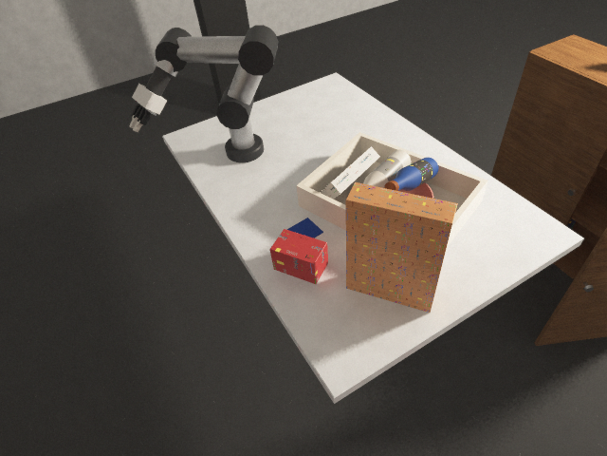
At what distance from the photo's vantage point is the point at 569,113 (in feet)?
5.109

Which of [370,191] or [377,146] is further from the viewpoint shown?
[377,146]

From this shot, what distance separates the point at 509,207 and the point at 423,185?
231 mm

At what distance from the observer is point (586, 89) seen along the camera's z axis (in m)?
1.468

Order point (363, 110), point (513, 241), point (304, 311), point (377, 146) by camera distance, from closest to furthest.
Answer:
point (304, 311) < point (513, 241) < point (377, 146) < point (363, 110)

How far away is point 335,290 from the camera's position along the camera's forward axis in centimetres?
100.2

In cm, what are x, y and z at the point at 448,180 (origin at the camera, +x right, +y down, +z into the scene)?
(39.7, -13.1, 117.8)

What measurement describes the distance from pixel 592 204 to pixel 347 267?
1395 mm

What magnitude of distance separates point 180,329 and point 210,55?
1.143 metres

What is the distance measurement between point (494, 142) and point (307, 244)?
1998mm

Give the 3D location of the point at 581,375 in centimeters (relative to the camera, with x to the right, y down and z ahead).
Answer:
(102.0, 54.0, 157.2)

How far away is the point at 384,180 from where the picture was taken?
1.115 metres

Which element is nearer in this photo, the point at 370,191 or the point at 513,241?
the point at 370,191

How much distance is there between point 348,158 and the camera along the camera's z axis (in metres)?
1.289

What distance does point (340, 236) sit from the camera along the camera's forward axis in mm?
1118

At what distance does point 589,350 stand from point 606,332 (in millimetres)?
94

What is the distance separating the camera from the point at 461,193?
1.176 m

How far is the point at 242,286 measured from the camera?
197.0 cm

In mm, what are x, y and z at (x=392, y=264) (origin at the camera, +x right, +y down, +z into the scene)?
(181, 75, 877)

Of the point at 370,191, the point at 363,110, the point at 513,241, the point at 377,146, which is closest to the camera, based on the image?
the point at 370,191

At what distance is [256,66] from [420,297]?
2.368 feet

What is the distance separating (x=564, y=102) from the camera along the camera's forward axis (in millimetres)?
1556

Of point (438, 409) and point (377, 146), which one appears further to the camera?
point (438, 409)
